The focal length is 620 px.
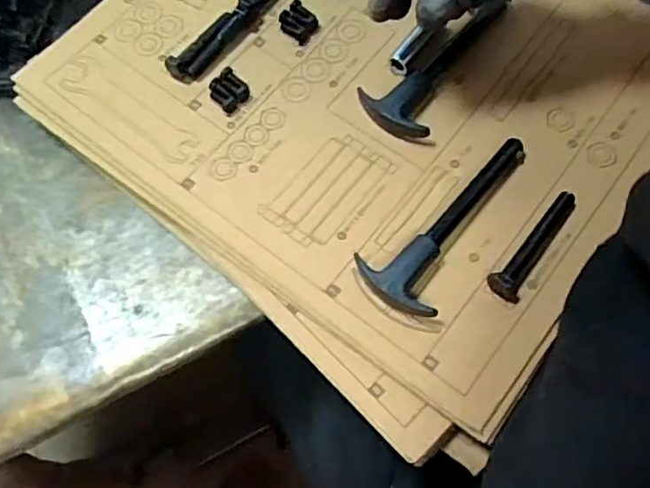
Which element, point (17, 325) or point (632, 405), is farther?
point (17, 325)

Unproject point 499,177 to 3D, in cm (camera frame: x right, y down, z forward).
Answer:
(10.7, -4.1, 37.9)

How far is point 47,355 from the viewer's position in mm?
384

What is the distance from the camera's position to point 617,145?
0.38 meters

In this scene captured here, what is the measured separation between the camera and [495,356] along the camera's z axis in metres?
0.34

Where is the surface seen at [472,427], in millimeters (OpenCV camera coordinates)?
(77, 96, 324)

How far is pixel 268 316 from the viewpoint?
370 millimetres

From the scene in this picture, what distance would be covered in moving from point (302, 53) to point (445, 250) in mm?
174

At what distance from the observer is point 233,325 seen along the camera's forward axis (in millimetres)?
390

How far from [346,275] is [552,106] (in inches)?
6.86

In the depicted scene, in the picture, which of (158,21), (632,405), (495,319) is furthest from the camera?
(158,21)

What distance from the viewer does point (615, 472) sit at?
206 mm

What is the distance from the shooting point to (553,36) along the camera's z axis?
0.41m

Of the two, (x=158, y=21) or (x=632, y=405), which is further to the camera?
(x=158, y=21)

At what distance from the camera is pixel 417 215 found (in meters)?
0.38

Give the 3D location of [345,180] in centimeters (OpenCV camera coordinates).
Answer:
(1.3, -4.0, 38.8)

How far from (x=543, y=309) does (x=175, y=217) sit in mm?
226

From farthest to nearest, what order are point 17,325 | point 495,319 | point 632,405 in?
1. point 17,325
2. point 495,319
3. point 632,405

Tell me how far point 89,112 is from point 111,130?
2.3cm

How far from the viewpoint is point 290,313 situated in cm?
36.4

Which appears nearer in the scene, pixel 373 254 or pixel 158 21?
pixel 373 254

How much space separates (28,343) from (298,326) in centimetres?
17.4

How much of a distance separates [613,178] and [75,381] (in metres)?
0.35
